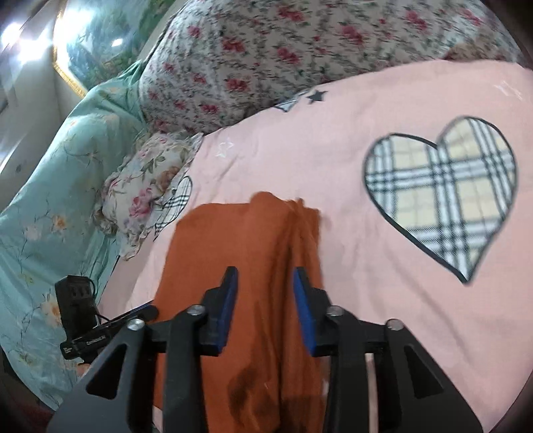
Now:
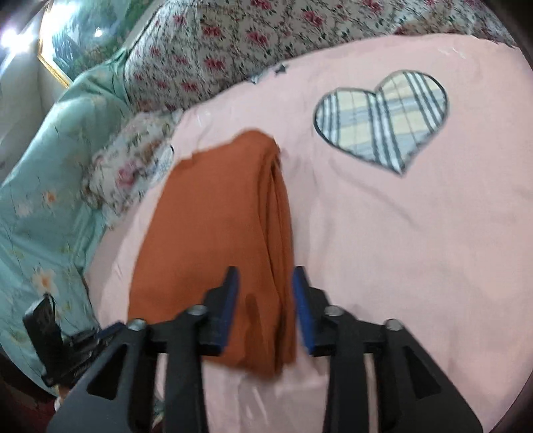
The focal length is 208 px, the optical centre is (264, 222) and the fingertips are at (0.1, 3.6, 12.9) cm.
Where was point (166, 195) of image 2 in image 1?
[180, 243]
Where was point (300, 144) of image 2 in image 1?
[346, 208]
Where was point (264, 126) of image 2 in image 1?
[299, 175]
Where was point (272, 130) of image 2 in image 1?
[309, 182]
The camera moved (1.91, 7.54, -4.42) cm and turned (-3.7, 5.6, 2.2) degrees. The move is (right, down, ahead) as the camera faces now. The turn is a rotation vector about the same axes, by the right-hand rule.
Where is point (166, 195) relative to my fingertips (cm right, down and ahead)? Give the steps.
In image 1: (180, 243)
Lens distortion: too large to triangulate
Depth by eye ≈ 31.1 cm
Right of the camera ≈ -16.2 cm
Down from the camera ≈ -4.5 cm
From the fingertips = (right, down, depth) − fingertips = (-16.2, -4.5, 31.1) − (0.1, 3.6, 12.9) = (-16.3, -8.1, 18.2) cm
Between the fingers? no
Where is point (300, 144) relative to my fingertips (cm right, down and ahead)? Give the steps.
In image 1: (346, 208)
Lens distortion: too large to triangulate
Depth by eye ≈ 25.9 cm
Right of the camera ≈ 4.7 cm
Down from the camera ≈ -10.5 cm
From the fingertips = (right, down, depth) − fingertips = (4.7, -10.5, 25.9) − (0.1, 3.6, 12.9) = (4.6, -14.1, 13.0) cm
Between the fingers? no
